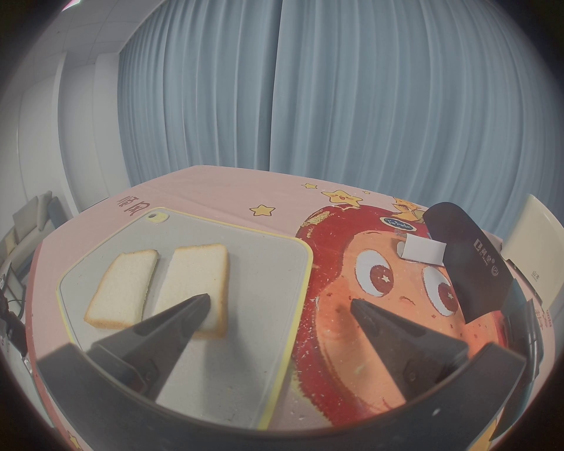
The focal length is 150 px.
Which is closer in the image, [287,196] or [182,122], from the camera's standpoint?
[287,196]

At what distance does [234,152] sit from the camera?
97.4 cm

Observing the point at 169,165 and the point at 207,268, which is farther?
the point at 169,165

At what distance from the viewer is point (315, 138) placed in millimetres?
749

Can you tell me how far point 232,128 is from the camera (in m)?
0.907

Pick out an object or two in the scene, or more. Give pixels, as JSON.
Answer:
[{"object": "knife", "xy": [471, 258]}]

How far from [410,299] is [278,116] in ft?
3.031

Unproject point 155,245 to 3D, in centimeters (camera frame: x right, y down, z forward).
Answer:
(-14.0, 2.2, 13.9)

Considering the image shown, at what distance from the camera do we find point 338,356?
7.1cm

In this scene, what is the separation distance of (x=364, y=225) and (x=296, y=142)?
763mm

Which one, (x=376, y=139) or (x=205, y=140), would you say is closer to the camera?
(x=376, y=139)

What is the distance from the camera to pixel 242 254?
140mm

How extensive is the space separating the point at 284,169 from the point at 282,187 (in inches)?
25.02

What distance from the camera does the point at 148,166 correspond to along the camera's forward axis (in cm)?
148.5

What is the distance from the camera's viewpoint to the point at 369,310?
0.075 meters

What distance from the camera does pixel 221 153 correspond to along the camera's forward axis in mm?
1027

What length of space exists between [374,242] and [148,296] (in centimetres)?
23.6

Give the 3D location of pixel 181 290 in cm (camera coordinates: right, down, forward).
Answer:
(-7.0, 4.6, 9.0)
